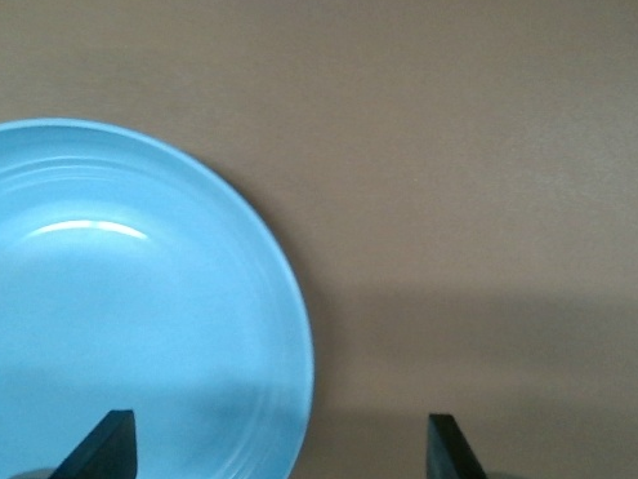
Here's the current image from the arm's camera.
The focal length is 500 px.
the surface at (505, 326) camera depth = 9in.
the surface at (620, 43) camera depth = 9in.
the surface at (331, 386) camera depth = 9in.
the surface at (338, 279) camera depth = 9in.
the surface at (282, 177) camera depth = 9in.
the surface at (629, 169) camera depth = 9in.
